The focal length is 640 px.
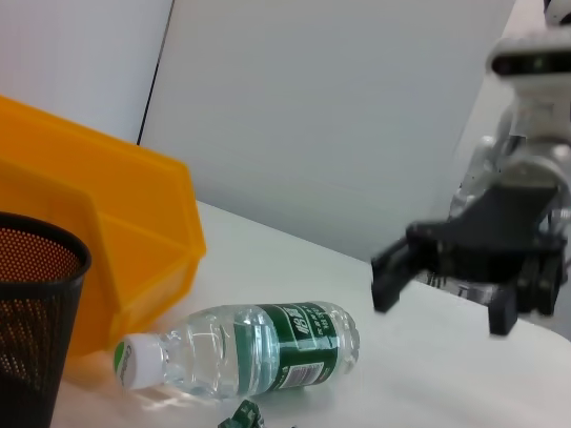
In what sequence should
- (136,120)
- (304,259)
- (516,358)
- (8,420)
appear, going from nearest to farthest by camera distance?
(8,420)
(516,358)
(304,259)
(136,120)

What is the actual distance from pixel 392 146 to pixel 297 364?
0.448 meters

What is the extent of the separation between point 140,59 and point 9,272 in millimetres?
494

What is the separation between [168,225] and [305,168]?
1.203 ft

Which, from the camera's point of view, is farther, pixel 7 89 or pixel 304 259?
pixel 304 259

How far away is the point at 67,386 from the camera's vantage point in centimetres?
38.1

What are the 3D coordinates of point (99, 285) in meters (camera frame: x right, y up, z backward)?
(-0.107, -0.041, -0.366)

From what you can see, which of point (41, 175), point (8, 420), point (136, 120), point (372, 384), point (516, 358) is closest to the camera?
point (8, 420)

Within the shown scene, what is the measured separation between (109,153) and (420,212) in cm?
45.5

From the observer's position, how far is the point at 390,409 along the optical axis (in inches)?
18.73

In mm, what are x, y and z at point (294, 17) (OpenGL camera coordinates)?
(11, 238, -785)

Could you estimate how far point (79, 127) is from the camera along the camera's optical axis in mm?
495

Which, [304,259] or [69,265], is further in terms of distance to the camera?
[304,259]

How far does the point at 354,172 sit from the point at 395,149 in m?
0.058

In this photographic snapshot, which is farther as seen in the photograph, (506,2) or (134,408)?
(506,2)

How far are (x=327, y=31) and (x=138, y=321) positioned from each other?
0.497 meters

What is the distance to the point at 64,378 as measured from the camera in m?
0.388

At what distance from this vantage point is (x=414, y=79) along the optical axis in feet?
2.571

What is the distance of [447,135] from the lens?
0.795 m

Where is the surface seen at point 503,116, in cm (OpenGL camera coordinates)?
(70.3, 31.6, -212.8)

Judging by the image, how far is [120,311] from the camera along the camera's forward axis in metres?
0.368

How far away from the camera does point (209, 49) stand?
815mm

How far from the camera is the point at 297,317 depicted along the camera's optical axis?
16.94 inches
